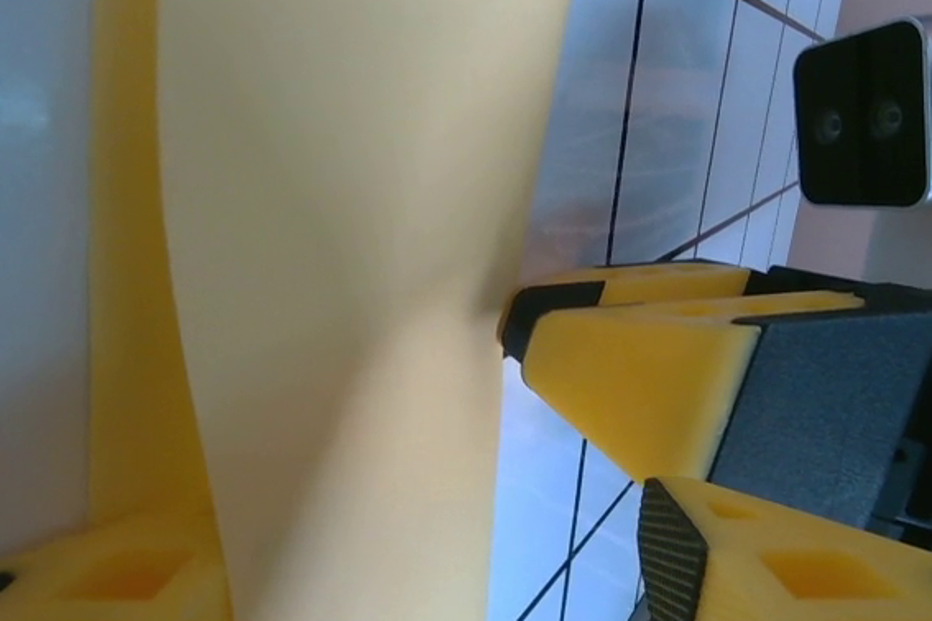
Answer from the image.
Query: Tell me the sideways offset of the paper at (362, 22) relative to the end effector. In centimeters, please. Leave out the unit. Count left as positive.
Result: 1.7
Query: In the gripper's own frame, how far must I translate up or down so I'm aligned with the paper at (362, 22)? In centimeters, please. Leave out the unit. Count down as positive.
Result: -6.2
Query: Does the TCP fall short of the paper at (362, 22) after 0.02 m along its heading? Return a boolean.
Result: true
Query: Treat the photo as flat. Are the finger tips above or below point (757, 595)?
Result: above
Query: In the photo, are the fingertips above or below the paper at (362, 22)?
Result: below
